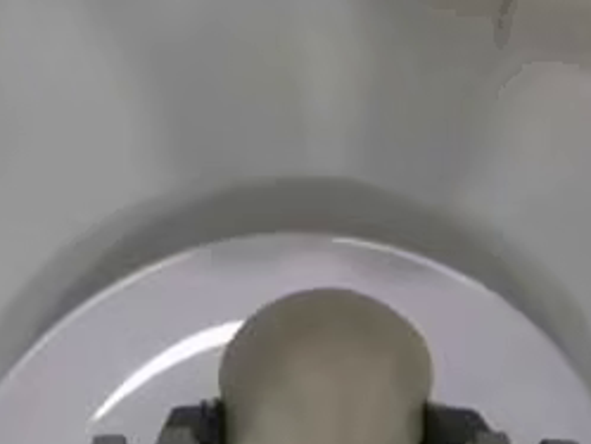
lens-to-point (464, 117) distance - 361 mm
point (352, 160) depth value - 356 mm
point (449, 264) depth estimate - 363 mm
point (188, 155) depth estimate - 347 mm
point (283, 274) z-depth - 335 mm
